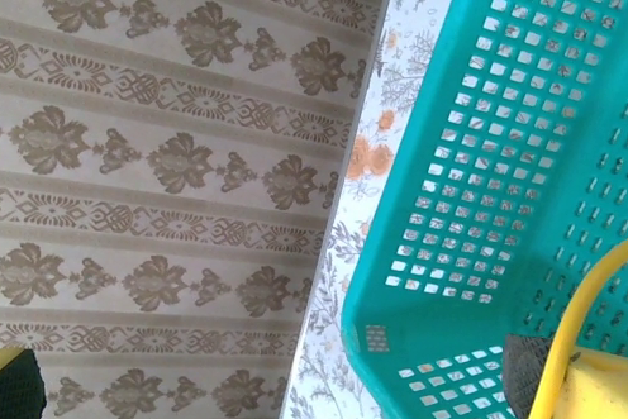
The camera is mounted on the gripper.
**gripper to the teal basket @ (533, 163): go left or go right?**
right

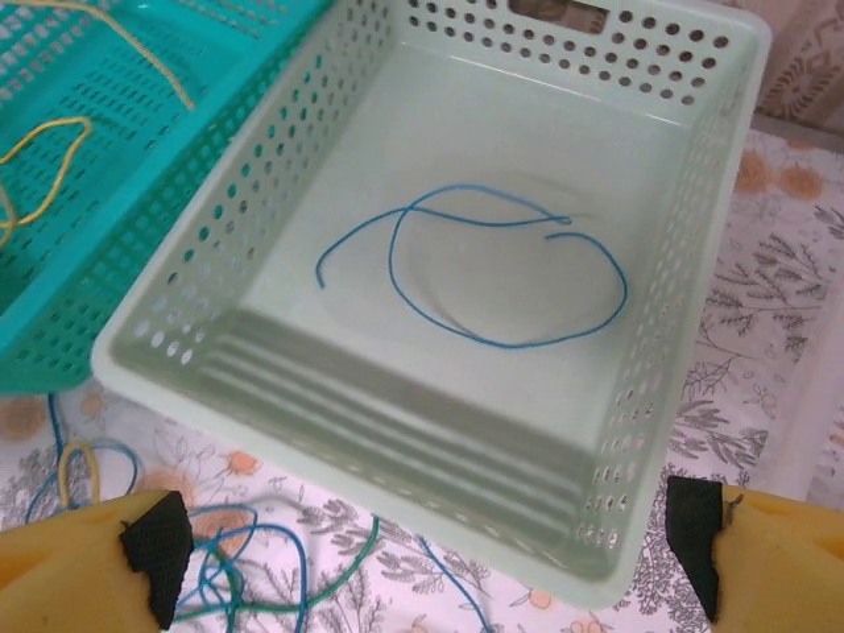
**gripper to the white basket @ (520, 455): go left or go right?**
right

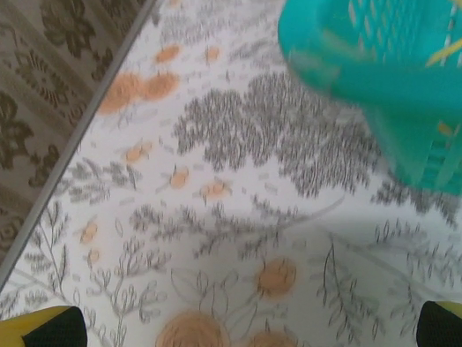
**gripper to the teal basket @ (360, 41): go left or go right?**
right

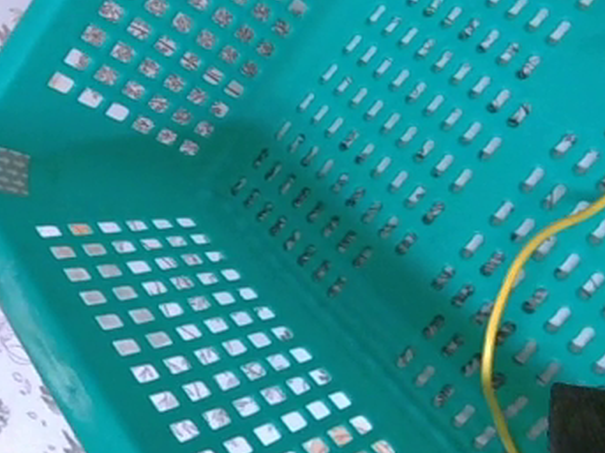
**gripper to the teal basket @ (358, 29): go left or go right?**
right

